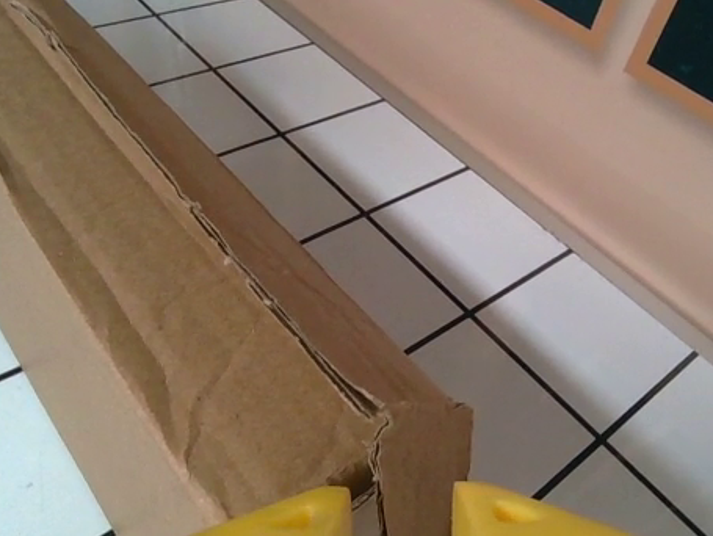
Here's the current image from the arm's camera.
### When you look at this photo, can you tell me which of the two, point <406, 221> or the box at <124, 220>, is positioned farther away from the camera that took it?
point <406, 221>

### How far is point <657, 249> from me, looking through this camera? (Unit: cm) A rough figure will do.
39 centimeters

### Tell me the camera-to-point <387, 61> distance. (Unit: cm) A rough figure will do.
54 centimeters

